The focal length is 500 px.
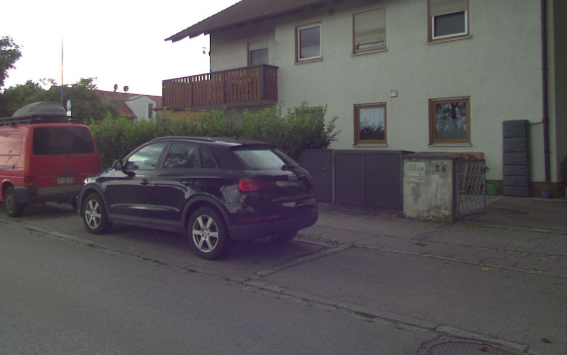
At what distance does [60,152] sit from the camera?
378 inches

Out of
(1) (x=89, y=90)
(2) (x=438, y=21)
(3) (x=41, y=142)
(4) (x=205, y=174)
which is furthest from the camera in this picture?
(1) (x=89, y=90)

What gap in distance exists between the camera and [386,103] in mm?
15046

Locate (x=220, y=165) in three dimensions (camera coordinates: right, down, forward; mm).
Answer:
(-855, -155, 6661)

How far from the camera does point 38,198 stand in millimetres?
9299

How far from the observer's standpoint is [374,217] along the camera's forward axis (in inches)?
411

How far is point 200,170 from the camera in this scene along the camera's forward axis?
662 cm

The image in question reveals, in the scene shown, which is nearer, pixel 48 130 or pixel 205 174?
pixel 205 174

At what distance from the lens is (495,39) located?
523 inches

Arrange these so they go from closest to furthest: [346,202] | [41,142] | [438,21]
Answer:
[41,142], [346,202], [438,21]

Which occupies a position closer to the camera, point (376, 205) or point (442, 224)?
point (442, 224)

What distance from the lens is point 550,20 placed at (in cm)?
1256

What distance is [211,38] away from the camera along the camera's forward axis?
20.1 metres

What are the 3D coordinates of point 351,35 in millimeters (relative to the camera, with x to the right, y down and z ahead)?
(2075, -4302, 15598)

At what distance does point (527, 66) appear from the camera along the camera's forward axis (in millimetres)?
12887

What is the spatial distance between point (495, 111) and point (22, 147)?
37.0 ft

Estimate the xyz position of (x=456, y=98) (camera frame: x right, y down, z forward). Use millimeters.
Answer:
(4523, -2071, 13900)

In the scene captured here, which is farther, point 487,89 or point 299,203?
point 487,89

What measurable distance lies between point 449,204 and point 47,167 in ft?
25.2

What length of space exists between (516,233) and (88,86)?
1062 inches

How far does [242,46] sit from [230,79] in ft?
7.26

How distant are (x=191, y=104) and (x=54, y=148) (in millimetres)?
9569

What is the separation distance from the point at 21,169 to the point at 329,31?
34.4 feet
